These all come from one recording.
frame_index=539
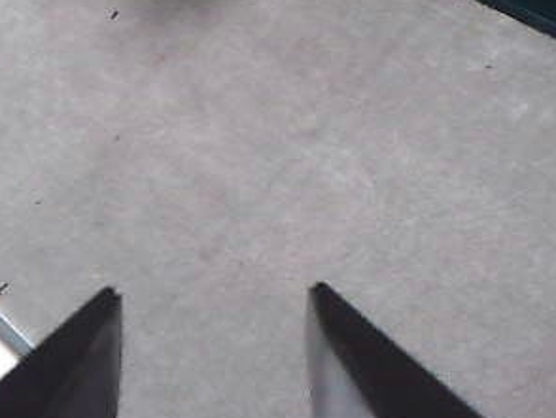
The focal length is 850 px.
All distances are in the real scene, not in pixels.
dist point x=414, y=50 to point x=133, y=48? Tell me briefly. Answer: Straight line: 5.7 inches.
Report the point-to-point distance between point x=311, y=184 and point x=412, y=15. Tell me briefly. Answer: Roughly 3.9 inches.
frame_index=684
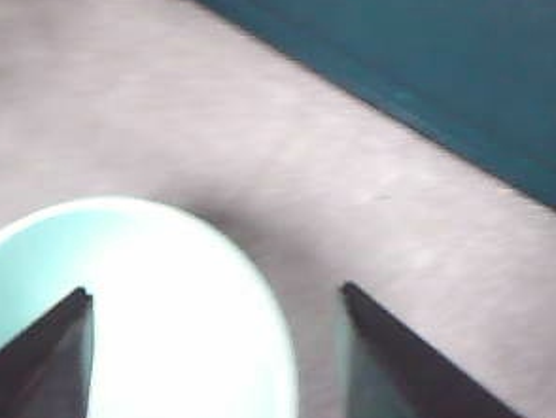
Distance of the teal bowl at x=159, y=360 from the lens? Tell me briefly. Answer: Around 12.3 inches.
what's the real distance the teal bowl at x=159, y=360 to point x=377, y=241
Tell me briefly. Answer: It's about 3.5 inches.
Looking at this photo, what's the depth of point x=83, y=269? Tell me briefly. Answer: 11.9 inches.
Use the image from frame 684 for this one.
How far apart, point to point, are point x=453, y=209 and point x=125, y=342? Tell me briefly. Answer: Roughly 5.0 inches in a straight line.
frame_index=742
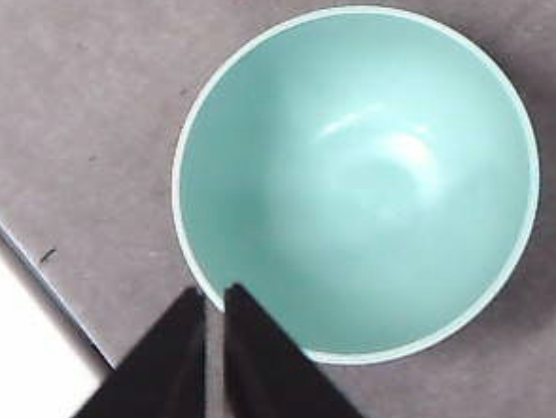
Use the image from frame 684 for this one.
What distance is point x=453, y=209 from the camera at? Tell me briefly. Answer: 12.4 inches from the camera.
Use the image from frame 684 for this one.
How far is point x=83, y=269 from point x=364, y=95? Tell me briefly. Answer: They're about 4.8 inches apart.
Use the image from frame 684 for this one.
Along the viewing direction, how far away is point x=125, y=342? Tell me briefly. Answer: It's about 12.4 inches away.
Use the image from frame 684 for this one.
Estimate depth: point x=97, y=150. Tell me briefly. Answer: The camera is 13.2 inches from point x=97, y=150.
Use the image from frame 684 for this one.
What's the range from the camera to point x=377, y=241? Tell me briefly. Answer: 12.4 inches from the camera.
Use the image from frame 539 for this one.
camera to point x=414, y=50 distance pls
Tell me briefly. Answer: It's 15.9 inches away.
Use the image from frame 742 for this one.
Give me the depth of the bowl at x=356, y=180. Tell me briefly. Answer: 13.2 inches, roughly.
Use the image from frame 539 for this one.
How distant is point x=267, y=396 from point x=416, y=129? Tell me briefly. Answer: roughly 5.2 inches
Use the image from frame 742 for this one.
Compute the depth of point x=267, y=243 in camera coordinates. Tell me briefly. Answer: Somewhere near 12.8 inches.
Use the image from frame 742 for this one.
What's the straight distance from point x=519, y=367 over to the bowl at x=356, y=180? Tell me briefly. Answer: I get 3.4 inches.
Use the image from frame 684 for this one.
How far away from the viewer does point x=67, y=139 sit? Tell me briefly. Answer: Approximately 13.3 inches.
